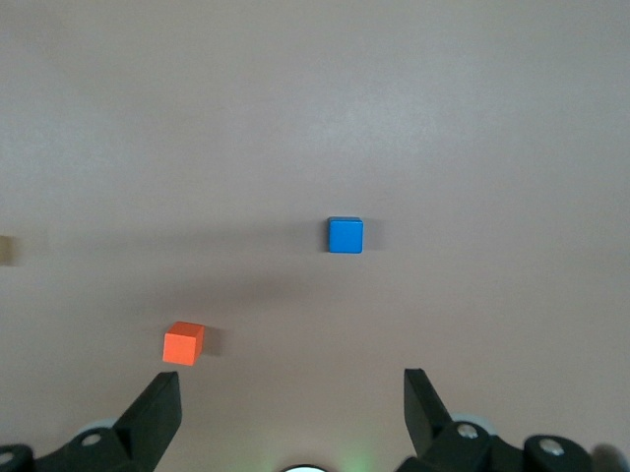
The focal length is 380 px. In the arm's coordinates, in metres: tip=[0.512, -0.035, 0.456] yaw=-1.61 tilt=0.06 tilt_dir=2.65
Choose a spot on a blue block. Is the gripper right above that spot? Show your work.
Blue block: pixel (345, 230)
Going straight down, the gripper lands at: (315, 226)
Error right in the picture ~ 0.045 m
Error up in the picture ~ 0.001 m
Picture right, in the arm's axes = (cos(yaw), sin(yaw)) = (cos(-1.61), sin(-1.61)) = (-0.039, -0.999)
Picture up, in the arm's axes = (-sin(yaw), cos(yaw)) = (0.999, -0.039)
Move = error right * picture right + error up * picture up = 0.045 * (-0.039, -0.999) + 0.001 * (0.999, -0.039) = (-0.001, -0.045) m
New position = tip + move = (0.512, -0.035) + (-0.001, -0.045) = (0.511, -0.080) m
Distance to move = sqrt((-0.001)**2 + (-0.045)**2) = 0.045 m
Lined up (within 0.02 m)? 0.045 >= 0.02, so no
